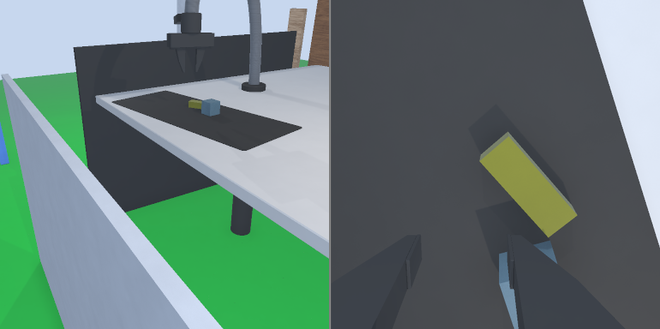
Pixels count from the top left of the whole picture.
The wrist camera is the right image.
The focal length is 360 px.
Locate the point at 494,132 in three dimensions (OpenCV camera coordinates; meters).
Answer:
(-0.001, -0.022, 0.248)

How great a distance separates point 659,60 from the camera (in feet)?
0.778

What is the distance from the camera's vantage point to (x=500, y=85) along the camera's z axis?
240 millimetres

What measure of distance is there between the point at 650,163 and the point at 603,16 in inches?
4.09

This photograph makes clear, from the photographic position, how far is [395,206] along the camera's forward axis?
0.261 meters

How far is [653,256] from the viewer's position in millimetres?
270

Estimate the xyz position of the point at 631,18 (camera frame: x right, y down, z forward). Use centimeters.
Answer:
(8.6, -9.2, 23.1)

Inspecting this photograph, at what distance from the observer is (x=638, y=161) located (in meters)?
0.254

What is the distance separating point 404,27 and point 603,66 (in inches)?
5.15

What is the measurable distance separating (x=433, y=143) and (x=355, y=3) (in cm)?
10.1

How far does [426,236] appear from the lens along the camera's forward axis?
26.7 centimetres

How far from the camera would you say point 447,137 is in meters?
0.249

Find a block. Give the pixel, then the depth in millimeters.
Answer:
(527, 184), 237 millimeters

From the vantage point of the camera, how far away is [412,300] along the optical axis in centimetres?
28.0
